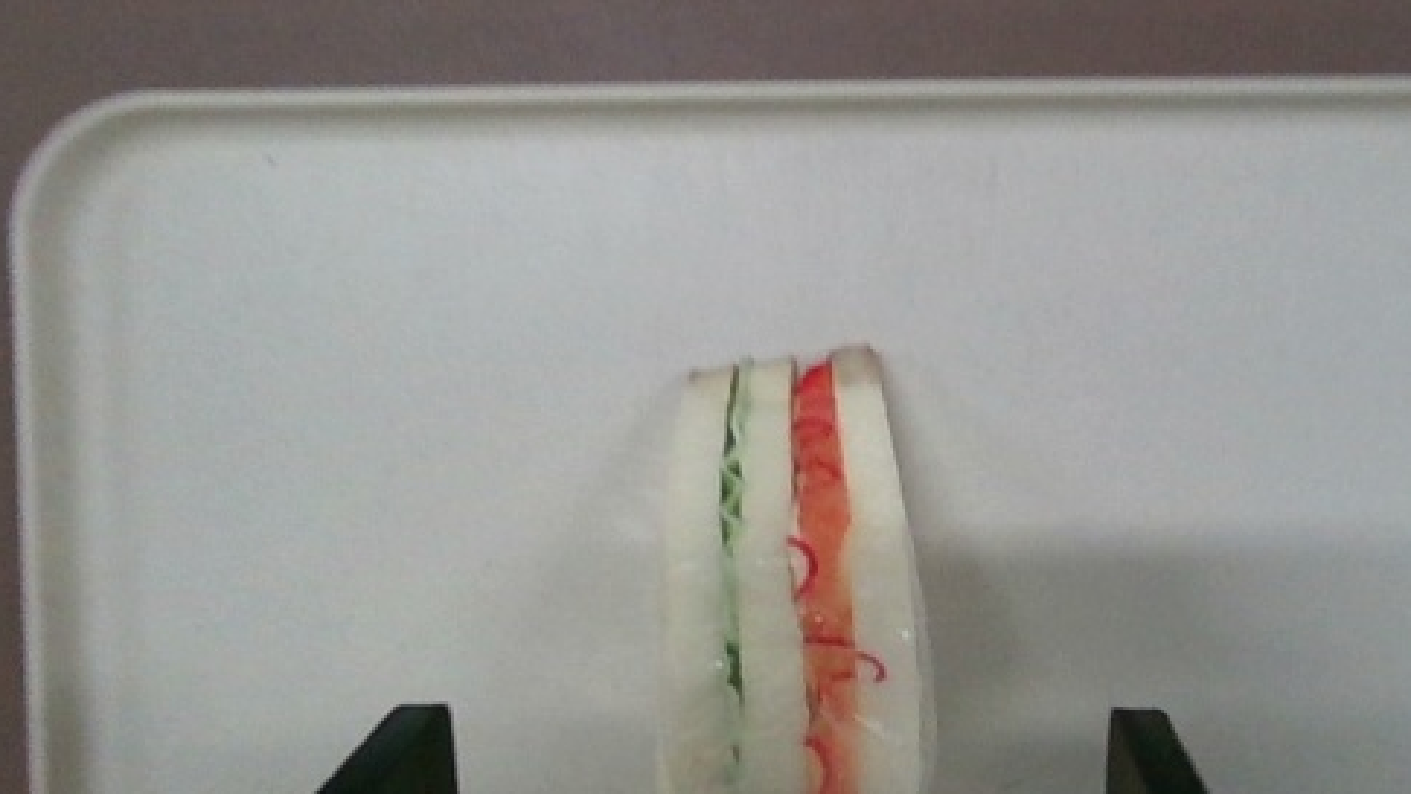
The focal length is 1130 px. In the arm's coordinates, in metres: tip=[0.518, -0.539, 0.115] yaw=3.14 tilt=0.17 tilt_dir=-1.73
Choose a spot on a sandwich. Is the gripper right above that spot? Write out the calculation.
Sandwich: at (792, 684)
Spot straight below the gripper: (802, 639)
Offset right in the picture ~ -0.002 m
Offset up in the picture ~ -0.008 m
Picture right, in the arm's axes = (cos(yaw), sin(yaw)) = (cos(3.14), sin(3.14)) = (-1.000, 0.002)
Picture up, in the arm's axes = (-sin(yaw), cos(yaw)) = (-0.002, -1.000)
Move = offset right * picture right + offset up * picture up = -0.002 * (-1.000, 0.002) + (-0.008) * (-0.002, -1.000) = (0.002, 0.008) m
New position = tip + move = (0.518, -0.539) + (0.002, 0.008) = (0.520, -0.531) m
Distance to move = sqrt(0.002**2 + 0.008**2) = 0.008 m
Lined up (within 0.02 m)? 0.008 < 0.02, so yes
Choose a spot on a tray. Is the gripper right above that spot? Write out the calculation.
Tray: at (315, 408)
Spot straight below the gripper: (802, 639)
Offset right in the picture ~ -0.117 m
Offset up in the picture ~ 0.044 m
Picture right, in the arm's axes = (cos(yaw), sin(yaw)) = (cos(3.14), sin(3.14)) = (-1.000, 0.002)
Picture up, in the arm's axes = (-sin(yaw), cos(yaw)) = (-0.002, -1.000)
Move = offset right * picture right + offset up * picture up = -0.117 * (-1.000, 0.002) + 0.044 * (-0.002, -1.000) = (0.117, -0.044) m
New position = tip + move = (0.518, -0.539) + (0.117, -0.044) = (0.635, -0.583) m
Distance to move = sqrt(0.117**2 + (-0.044)**2) = 0.125 m
Lined up (within 0.02 m)? 0.125 >= 0.02, so no
